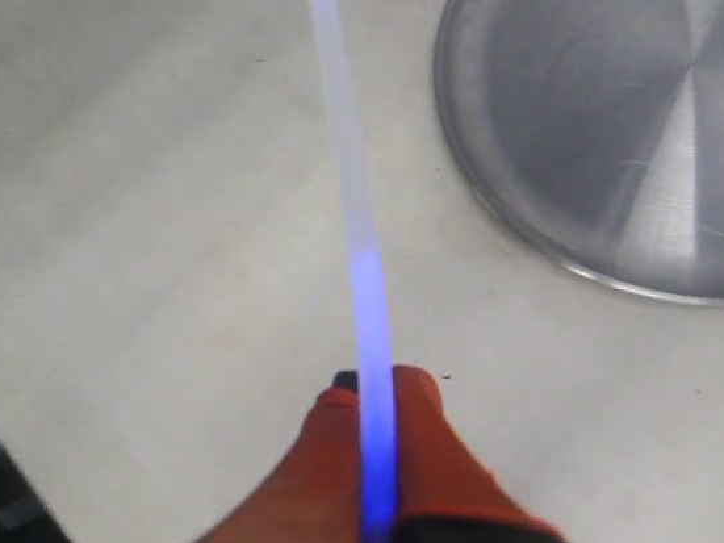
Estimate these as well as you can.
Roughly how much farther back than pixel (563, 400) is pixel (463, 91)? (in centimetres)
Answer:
5.1 centimetres
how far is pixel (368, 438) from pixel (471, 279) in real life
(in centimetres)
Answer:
22.7 centimetres
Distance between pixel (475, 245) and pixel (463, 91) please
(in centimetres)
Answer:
8.6 centimetres
